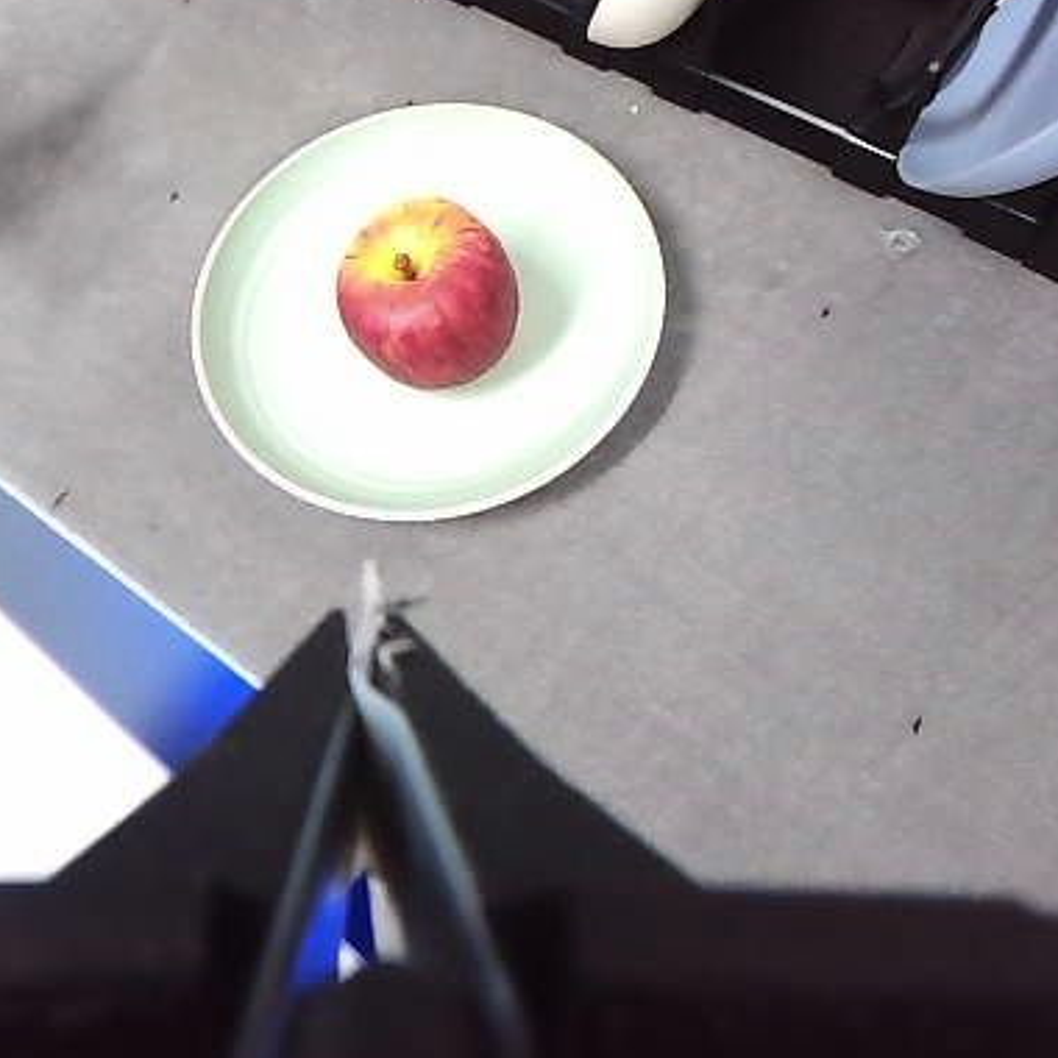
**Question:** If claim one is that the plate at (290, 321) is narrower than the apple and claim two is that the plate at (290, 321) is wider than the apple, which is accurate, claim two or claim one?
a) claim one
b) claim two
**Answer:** b

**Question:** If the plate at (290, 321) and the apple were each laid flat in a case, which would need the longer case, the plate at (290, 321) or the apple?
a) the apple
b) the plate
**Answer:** b

